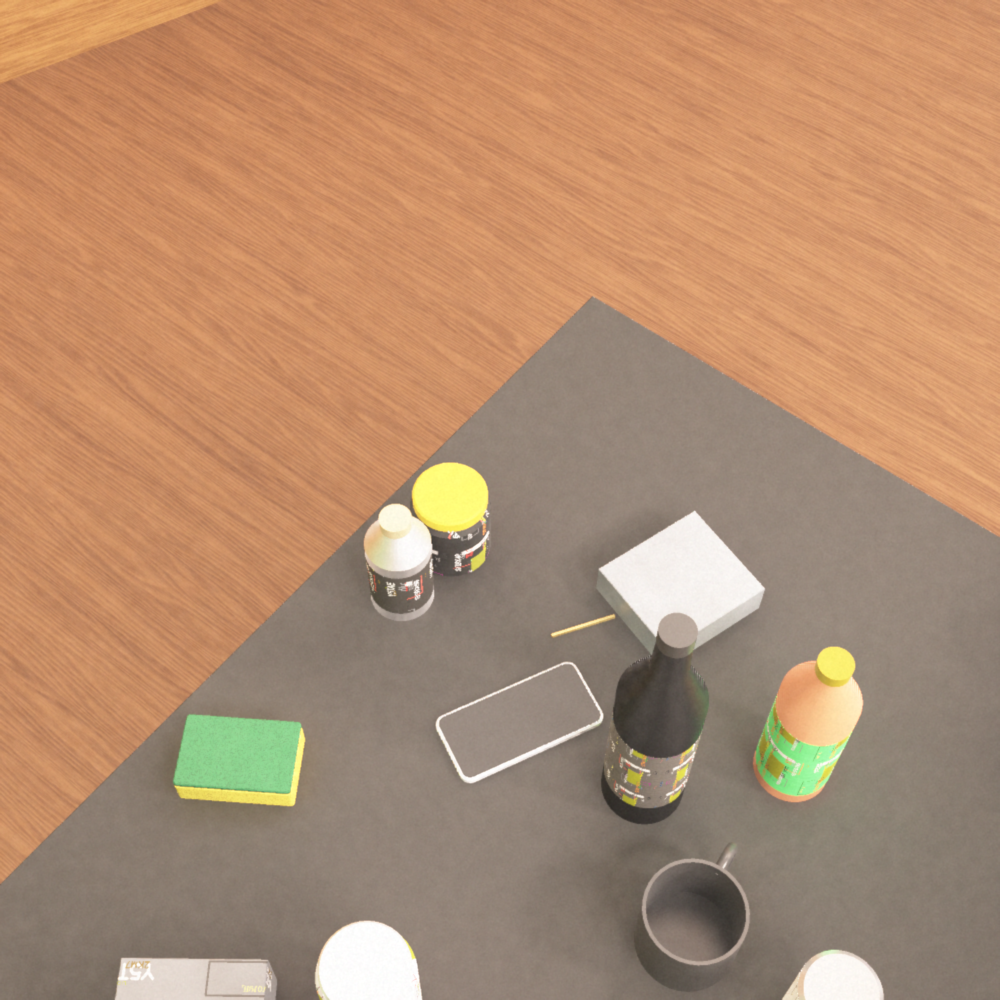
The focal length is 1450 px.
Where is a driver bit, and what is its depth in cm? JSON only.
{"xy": [583, 626], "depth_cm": 142.2}
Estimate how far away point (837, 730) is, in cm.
120.4
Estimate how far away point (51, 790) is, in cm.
223.7
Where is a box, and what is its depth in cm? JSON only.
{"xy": [680, 582], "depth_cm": 140.8}
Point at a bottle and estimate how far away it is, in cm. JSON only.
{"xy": [808, 726], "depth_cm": 120.4}
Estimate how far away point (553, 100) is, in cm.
310.0
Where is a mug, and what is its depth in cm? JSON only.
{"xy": [692, 922], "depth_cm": 126.2}
